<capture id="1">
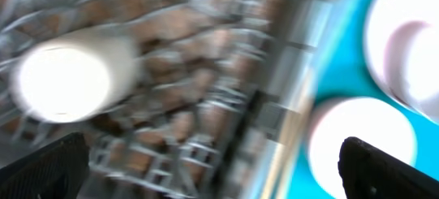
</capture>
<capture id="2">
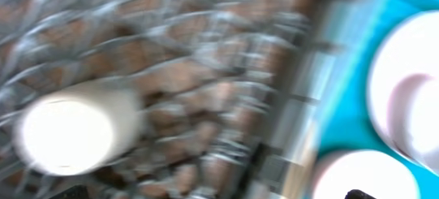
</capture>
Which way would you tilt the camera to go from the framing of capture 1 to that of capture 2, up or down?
up
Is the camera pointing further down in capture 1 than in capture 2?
yes
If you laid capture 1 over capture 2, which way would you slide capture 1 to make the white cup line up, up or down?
down
